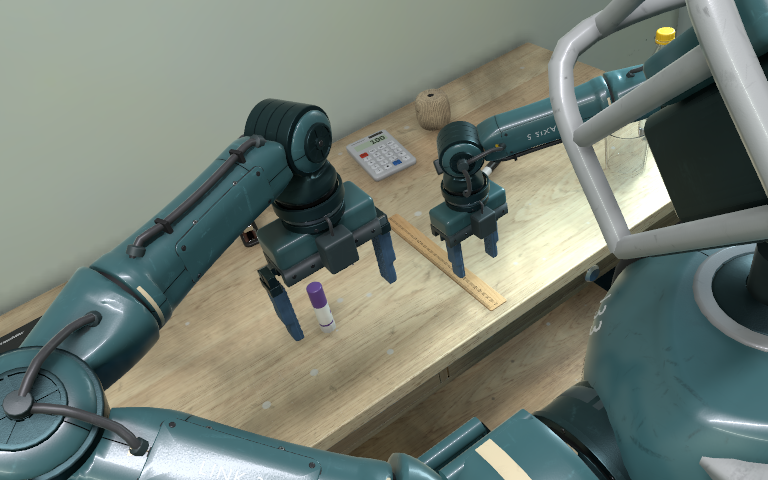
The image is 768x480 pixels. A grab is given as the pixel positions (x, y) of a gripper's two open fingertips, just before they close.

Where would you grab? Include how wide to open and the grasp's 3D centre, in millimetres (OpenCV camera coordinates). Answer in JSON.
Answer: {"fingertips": [[304, 306], [332, 295]], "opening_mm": 46, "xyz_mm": [-102, 95, 1043]}

